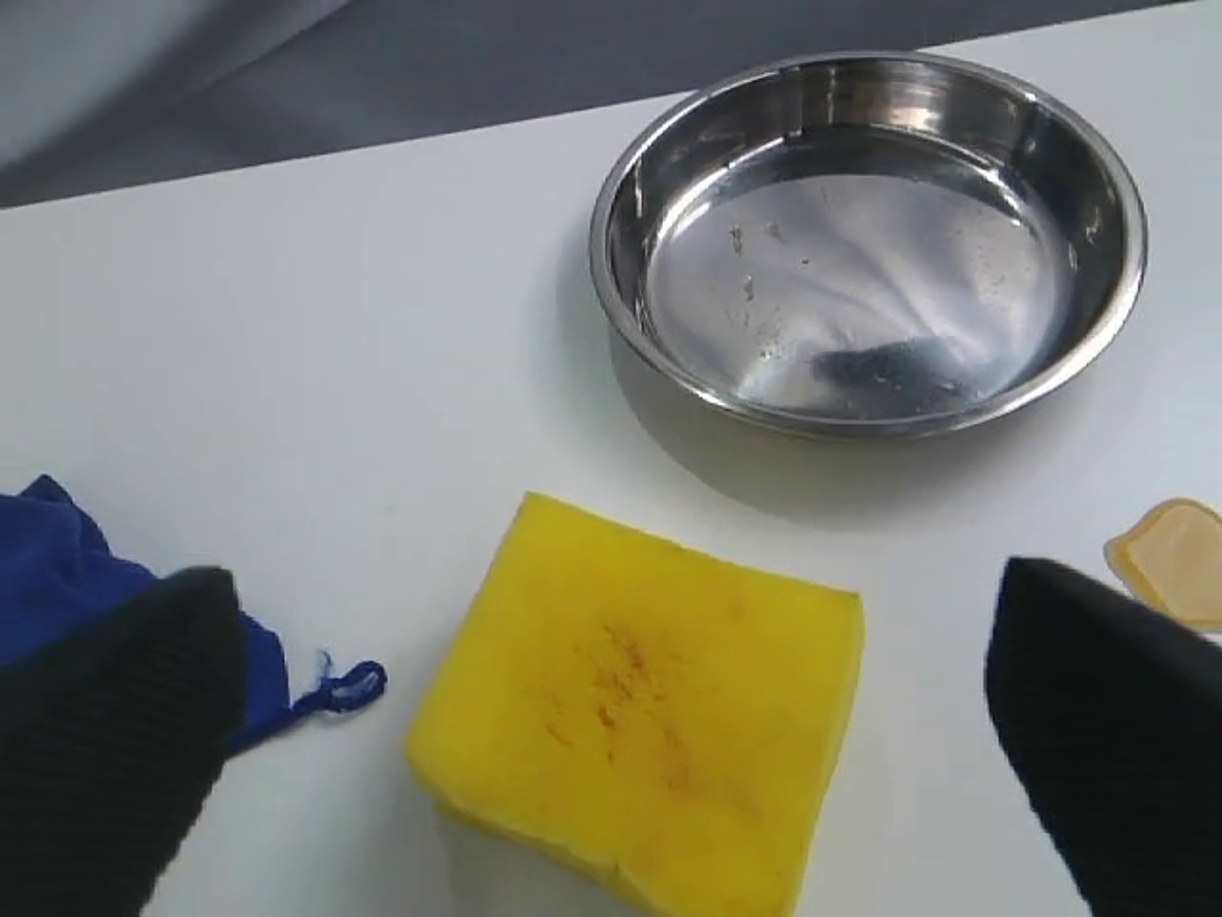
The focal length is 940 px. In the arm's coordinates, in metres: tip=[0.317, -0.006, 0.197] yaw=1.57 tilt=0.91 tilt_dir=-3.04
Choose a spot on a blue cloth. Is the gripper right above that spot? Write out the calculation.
Blue cloth: at (62, 574)
Going straight down, the gripper lands at: (691, 840)
Gap right in the image ~ -0.252 m
Gap up in the image ~ 0.109 m
Image right, in the arm's axes = (cos(yaw), sin(yaw)) = (cos(1.57), sin(1.57)) = (0.001, 1.000)
Image up, in the arm's axes = (-sin(yaw), cos(yaw)) = (-1.000, 0.001)
Move = gap right * image right + gap up * image up = -0.252 * (0.001, 1.000) + 0.109 * (-1.000, 0.001) = (-0.109, -0.252) m
Goal = tip + move = (0.317, -0.006) + (-0.109, -0.252) = (0.208, -0.258) m
Length of the move = sqrt((-0.109)**2 + (-0.252)**2) = 0.275 m
Lined up (within 0.02 m)? 0.275 >= 0.02, so no
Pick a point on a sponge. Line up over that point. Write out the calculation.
Sponge: at (634, 715)
Going straight down, the gripper lands at: (691, 840)
Gap right in the image ~ -0.015 m
Gap up in the image ~ 0.035 m
Image right, in the arm's axes = (cos(yaw), sin(yaw)) = (cos(1.57), sin(1.57)) = (0.001, 1.000)
Image up, in the arm's axes = (-sin(yaw), cos(yaw)) = (-1.000, 0.001)
Move = gap right * image right + gap up * image up = -0.015 * (0.001, 1.000) + 0.035 * (-1.000, 0.001) = (-0.035, -0.015) m
Goal = tip + move = (0.317, -0.006) + (-0.035, -0.015) = (0.282, -0.021) m
Length of the move = sqrt((-0.035)**2 + (-0.015)**2) = 0.038 m
Lined up already (within 0.02 m)? 0.038 >= 0.02, so no
